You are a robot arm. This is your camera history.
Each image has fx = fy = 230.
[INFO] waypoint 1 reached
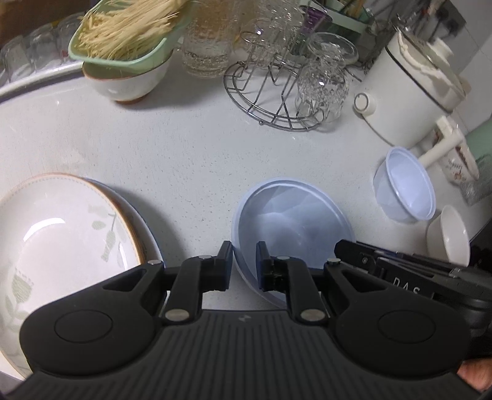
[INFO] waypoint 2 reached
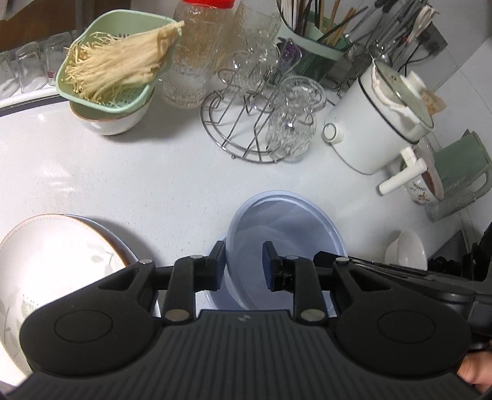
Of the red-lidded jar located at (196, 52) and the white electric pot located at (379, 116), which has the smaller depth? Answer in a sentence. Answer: That's the red-lidded jar.
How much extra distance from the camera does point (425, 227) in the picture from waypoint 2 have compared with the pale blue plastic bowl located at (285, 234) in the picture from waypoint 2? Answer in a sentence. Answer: It's 0.246 metres deeper.
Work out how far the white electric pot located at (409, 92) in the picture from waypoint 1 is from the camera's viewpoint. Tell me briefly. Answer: Roughly 0.266 metres from the viewpoint.
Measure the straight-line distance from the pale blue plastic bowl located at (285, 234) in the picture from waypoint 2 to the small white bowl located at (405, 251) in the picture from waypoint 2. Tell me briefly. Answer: approx 0.333 metres
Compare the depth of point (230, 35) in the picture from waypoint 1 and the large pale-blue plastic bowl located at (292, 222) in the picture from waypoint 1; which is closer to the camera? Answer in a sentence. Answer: The large pale-blue plastic bowl located at (292, 222) in the picture from waypoint 1 is closer.
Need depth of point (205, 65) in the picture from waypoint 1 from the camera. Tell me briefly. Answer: Looks like 0.299 metres.
